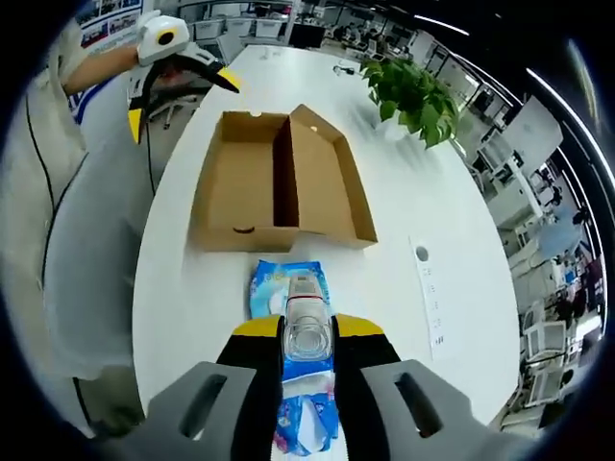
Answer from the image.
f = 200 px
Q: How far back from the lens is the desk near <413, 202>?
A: 19.8 inches
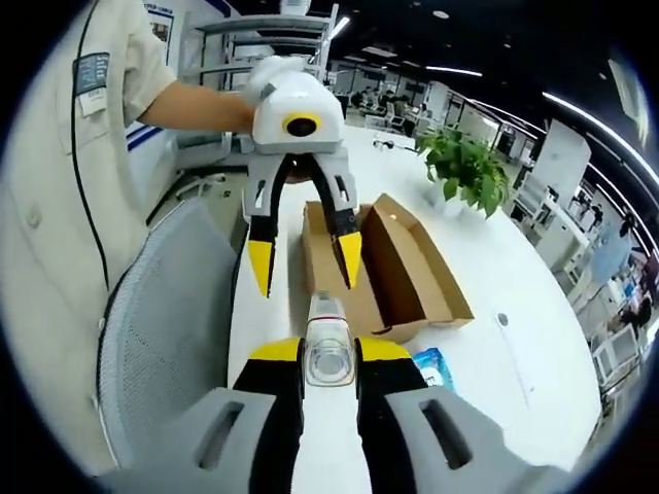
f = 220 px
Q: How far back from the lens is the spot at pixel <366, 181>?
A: 30.8 inches
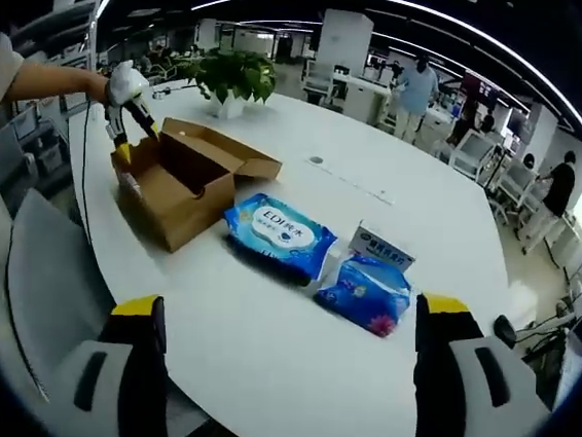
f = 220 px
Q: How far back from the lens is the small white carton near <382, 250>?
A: 13.6 inches
